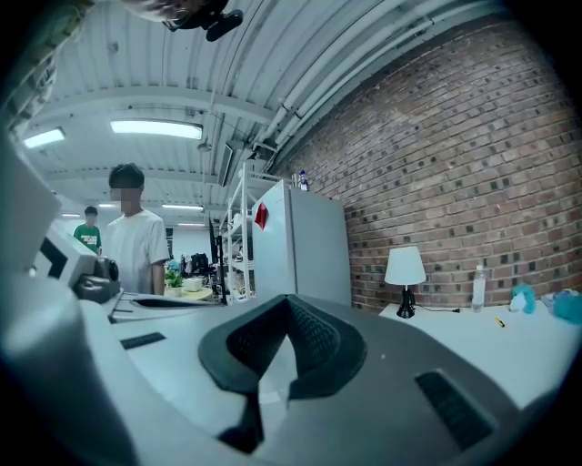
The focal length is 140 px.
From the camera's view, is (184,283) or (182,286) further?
(184,283)

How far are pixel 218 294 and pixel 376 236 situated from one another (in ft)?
11.515

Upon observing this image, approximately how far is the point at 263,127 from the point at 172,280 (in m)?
2.072

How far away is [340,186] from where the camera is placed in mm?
1104

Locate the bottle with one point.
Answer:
[477, 286]

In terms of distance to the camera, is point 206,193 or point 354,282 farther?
point 206,193

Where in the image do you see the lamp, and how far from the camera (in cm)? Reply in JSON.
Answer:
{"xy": [404, 270], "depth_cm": 51.5}

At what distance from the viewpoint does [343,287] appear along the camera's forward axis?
2.811 feet

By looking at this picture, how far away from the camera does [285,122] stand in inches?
55.81

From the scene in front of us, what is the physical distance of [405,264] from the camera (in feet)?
1.706

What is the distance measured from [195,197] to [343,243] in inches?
163.47

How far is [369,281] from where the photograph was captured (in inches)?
33.35

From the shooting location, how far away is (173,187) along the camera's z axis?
9.315 feet

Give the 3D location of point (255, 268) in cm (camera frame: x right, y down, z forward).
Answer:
(-24.7, 30.6, 101.5)

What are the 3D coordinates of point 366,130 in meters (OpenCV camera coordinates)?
(0.612, -0.766, 0.865)

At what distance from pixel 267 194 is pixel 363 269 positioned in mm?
849

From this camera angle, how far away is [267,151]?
1.840 m

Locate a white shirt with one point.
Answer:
[136, 245]

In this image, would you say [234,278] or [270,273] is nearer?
[270,273]

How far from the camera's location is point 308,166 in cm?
147.2
